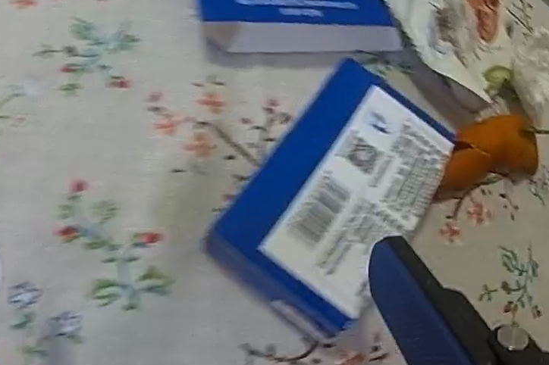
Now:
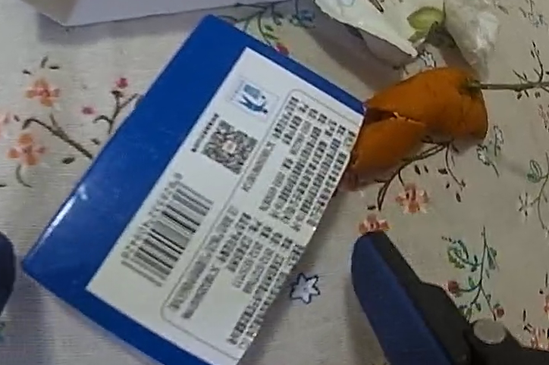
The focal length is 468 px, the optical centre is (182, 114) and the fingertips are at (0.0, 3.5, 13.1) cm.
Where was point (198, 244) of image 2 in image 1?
[339, 222]
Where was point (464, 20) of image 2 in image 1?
[527, 79]
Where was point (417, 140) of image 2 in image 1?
[485, 169]
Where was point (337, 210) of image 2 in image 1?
[424, 216]
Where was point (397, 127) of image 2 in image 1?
[473, 156]
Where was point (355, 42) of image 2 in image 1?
[443, 88]
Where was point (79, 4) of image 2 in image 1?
[239, 36]
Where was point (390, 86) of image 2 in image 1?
[468, 125]
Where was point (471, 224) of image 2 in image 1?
[521, 239]
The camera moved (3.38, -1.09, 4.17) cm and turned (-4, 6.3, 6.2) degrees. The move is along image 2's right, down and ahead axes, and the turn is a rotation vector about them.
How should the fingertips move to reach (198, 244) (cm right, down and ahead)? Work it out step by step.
Match in image 1: (339, 222)
Lens distortion: too large to triangulate
Depth by eye ~ 10.7 cm
Right of the camera = (x - centre x) * depth / focal length = (198 - 182) * 10.7 / 468 = 0.4 cm
Down from the camera = (y - centre y) * depth / focal length = (244 - 114) * 10.7 / 468 = 3.0 cm
From the fingertips = (right, down, depth) - fingertips = (0.4, 3.0, 10.7) - (0.0, 3.5, 13.1) = (0.4, -0.5, -2.4) cm
Between the fingers? maybe
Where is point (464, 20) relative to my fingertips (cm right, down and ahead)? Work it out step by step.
Match in image 1: (527, 79)
Lens distortion: too large to triangulate
Depth by eye ~ 15.4 cm
Right of the camera ~ 10.8 cm
Down from the camera ~ -3.6 cm
From the fingertips = (right, down, depth) - fingertips = (10.8, -3.6, 15.4) - (0.0, 3.5, 13.1) = (10.8, -7.1, 2.3) cm
Between the fingers? no
